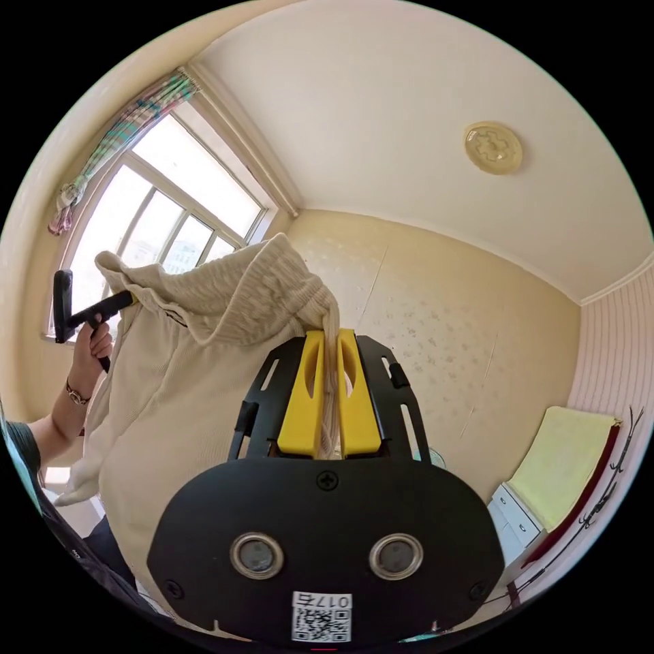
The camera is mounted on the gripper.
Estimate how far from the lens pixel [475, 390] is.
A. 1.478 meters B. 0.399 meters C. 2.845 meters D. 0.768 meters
A. 1.478 meters
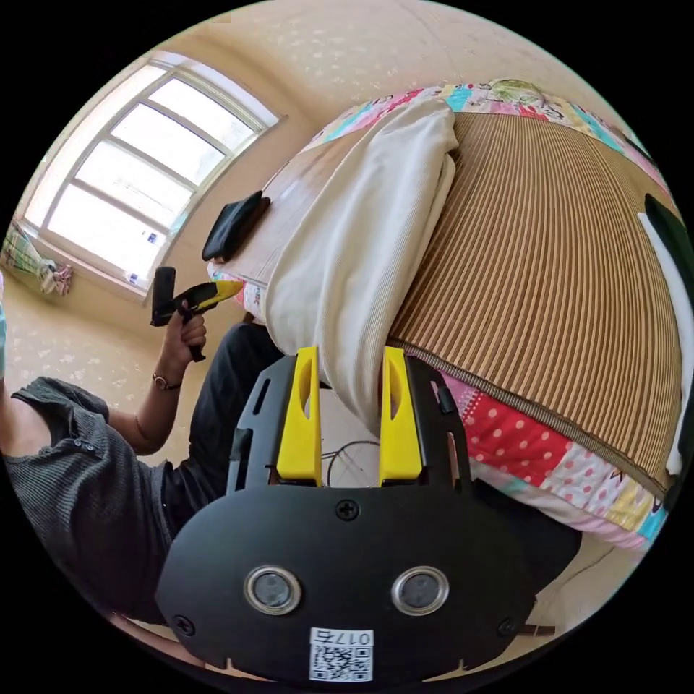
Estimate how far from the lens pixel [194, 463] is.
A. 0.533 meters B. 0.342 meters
B. 0.342 meters
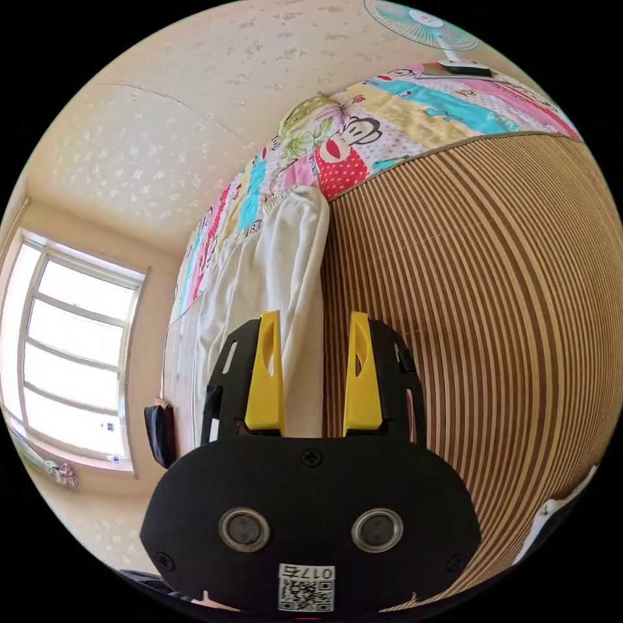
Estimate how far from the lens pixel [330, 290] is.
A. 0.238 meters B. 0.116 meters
A. 0.238 meters
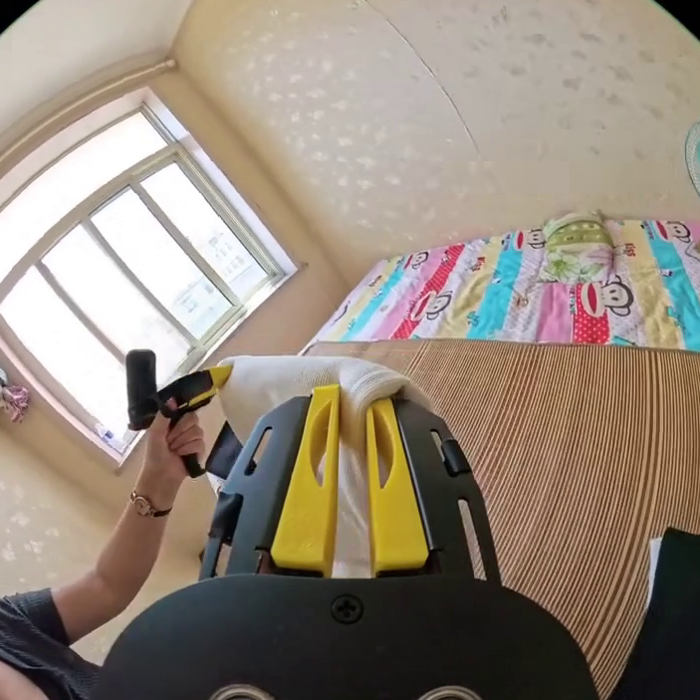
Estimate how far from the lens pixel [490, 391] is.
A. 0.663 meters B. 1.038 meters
A. 0.663 meters
